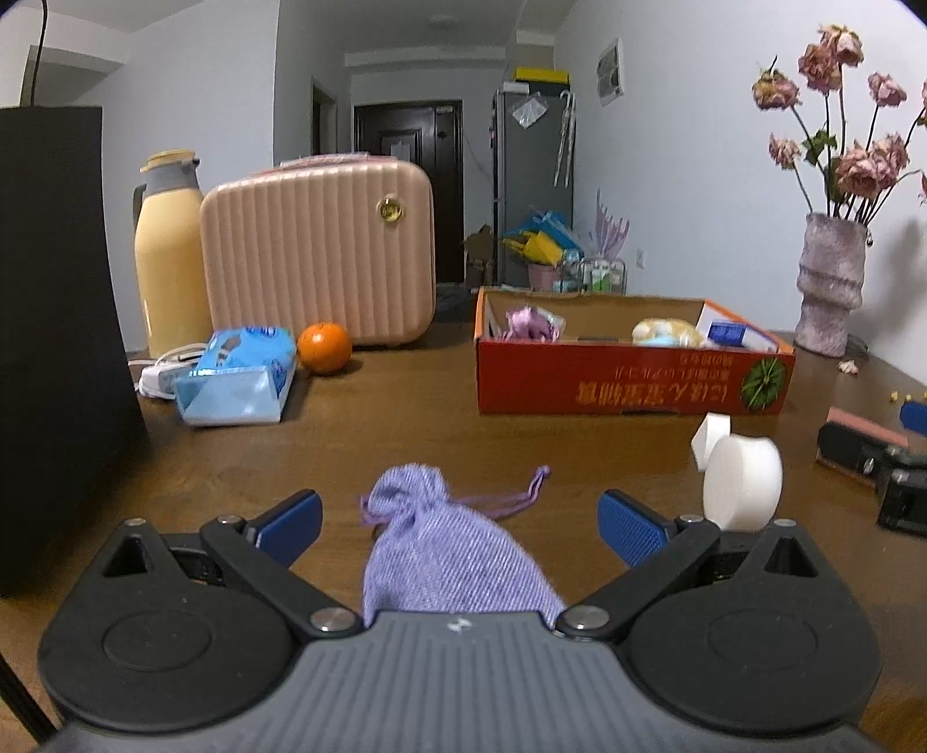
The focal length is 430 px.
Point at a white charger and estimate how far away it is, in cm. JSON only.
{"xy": [157, 377], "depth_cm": 39.7}
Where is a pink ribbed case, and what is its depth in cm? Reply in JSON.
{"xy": [319, 267], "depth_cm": 49.4}
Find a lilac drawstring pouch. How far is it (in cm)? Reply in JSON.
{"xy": [446, 551], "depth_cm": 18.2}
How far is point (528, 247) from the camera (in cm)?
265.8
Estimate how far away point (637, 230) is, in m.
1.855
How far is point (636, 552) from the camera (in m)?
0.108
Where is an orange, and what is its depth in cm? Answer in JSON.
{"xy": [325, 348], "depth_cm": 46.0}
